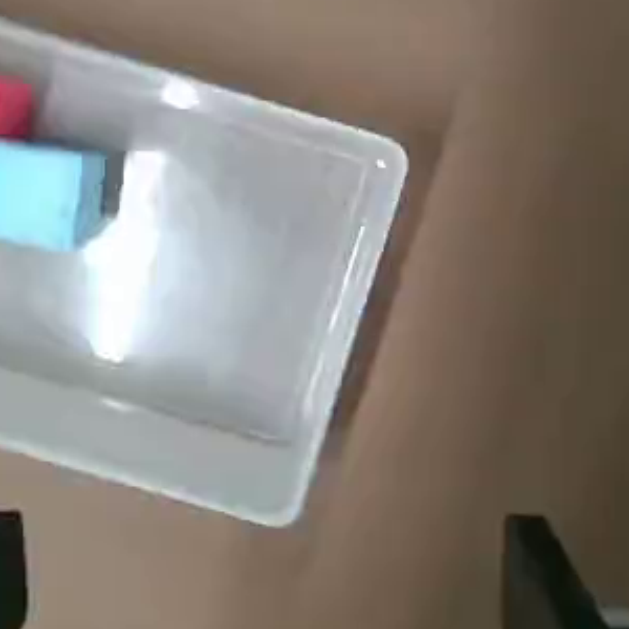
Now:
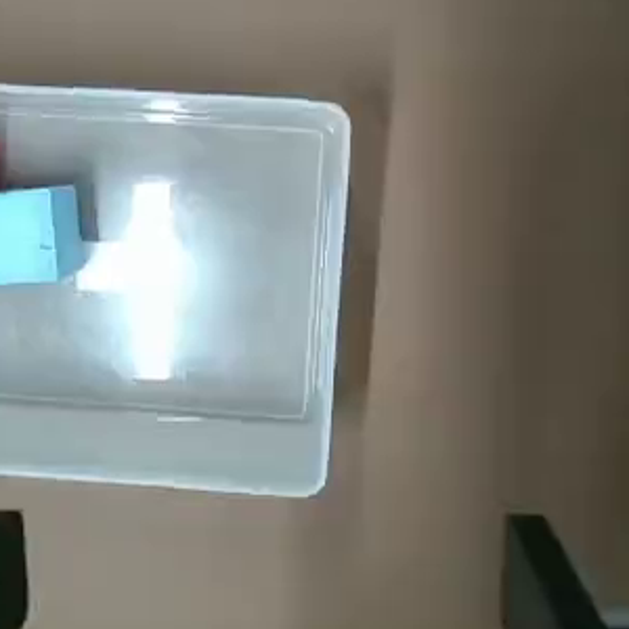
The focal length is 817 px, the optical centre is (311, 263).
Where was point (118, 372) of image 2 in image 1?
[104, 354]
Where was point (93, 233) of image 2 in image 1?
[112, 210]
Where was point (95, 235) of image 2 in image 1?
[114, 212]
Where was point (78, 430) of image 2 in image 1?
[52, 405]
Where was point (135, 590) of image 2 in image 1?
[69, 576]
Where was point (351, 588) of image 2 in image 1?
[287, 622]
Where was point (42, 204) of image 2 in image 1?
[73, 170]
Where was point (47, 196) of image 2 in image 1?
[79, 162]
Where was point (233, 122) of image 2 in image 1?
[280, 132]
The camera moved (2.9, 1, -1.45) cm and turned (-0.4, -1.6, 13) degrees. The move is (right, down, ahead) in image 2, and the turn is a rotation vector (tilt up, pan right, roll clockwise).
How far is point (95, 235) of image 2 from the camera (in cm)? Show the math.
Match in image 1: (114, 212)
Lens distortion: small
Without the rotation = (114, 212) rotated by (0.4, 1.6, -13) degrees = (131, 249)
Parallax in x = 131 - 95 = 36 px
Pixels from centre = 131 - 311 = -180 px
Depth = (focal length × move right - pixels from centre × move ahead) / parallax = (817 × 2.9 - (-180) × (-1.45)) / 36 = (2369.3 - 261) / 36 = 2108.3 / 36 = 58.6 cm
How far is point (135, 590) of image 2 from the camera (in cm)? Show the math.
Match in image 1: (69, 576)
Lens distortion: small
Without the rotation = (69, 576) rotated by (0.4, 1.6, -13) degrees = (169, 611)
Parallax in x = 169 - 135 = 34 px
Pixels from centre = 169 - 311 = -142 px
Depth = (focal length × move right - pixels from centre × move ahead) / parallax = (817 × 2.9 - (-142) × (-1.45)) / 34 = (2369.3 - 205.9) / 34 = 2163.4 / 34 = 63.6 cm
